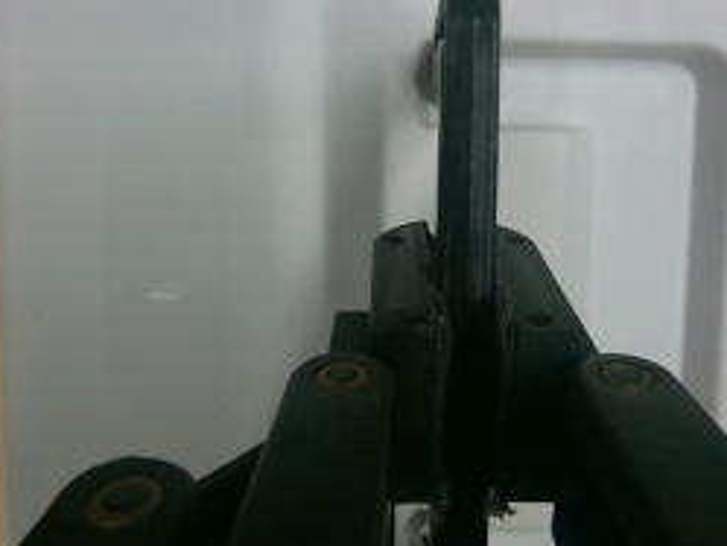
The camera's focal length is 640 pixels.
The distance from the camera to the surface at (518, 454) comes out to 0.080 meters.
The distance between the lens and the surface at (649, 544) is 0.053 meters.
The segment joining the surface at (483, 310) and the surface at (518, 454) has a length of 0.019 meters.
